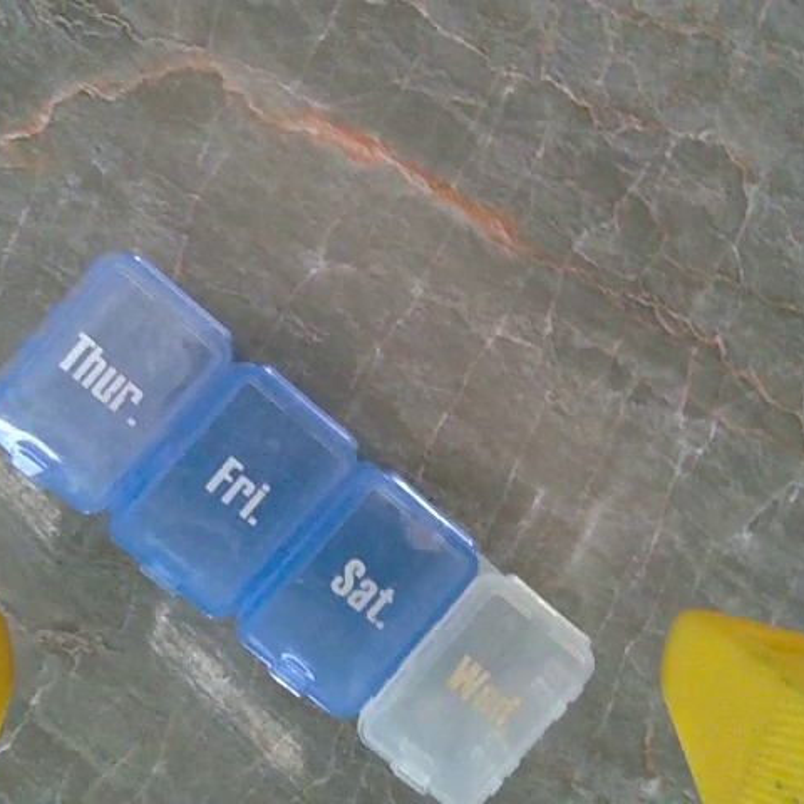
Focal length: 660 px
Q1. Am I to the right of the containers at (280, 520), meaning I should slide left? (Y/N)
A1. Y

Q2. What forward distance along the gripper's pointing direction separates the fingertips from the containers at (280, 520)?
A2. 26 mm

